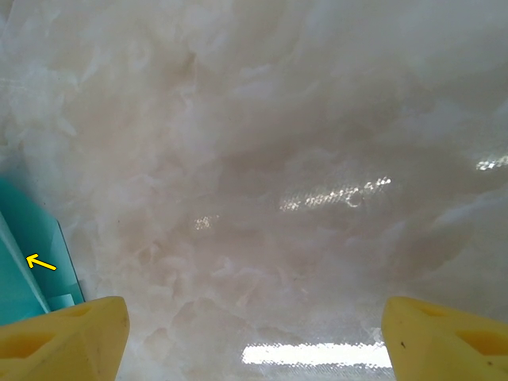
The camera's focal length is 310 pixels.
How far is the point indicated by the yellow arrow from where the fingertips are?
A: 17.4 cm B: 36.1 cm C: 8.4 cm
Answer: A
